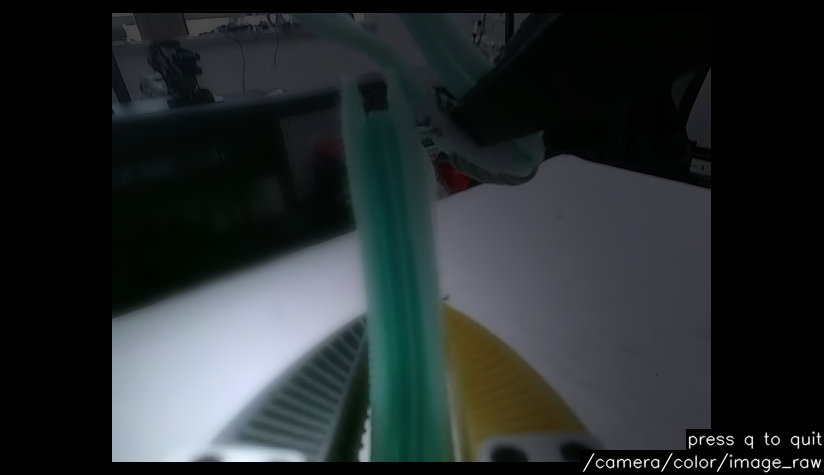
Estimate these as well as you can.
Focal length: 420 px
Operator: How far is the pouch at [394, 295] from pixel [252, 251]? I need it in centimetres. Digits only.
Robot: 61.7
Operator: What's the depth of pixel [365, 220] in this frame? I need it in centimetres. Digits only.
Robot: 10.2
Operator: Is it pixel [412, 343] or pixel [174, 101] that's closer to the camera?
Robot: pixel [412, 343]
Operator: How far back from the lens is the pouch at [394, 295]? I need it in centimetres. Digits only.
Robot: 10.2
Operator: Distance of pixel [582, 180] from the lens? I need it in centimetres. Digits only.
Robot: 64.8
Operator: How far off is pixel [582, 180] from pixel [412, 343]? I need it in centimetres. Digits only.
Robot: 61.5
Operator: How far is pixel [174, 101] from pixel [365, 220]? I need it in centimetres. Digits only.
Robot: 126.4
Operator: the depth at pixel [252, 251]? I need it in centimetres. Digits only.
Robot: 66.7
